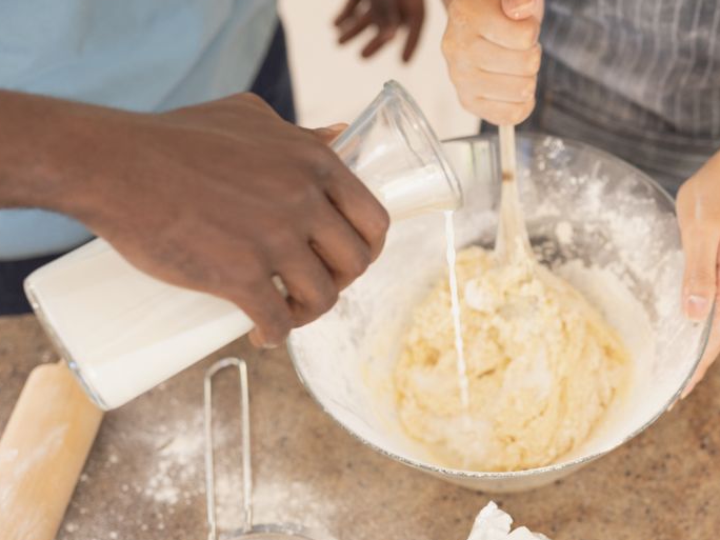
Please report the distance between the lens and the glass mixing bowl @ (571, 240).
Roughly 980mm from the viewpoint.

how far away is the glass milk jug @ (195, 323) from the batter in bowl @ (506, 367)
I'd say 271mm.

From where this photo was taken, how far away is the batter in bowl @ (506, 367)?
Maybe 911mm.

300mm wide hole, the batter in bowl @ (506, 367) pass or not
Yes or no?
yes

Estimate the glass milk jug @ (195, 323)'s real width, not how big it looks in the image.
About 92mm across.

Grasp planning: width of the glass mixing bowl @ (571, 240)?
roughly 255mm

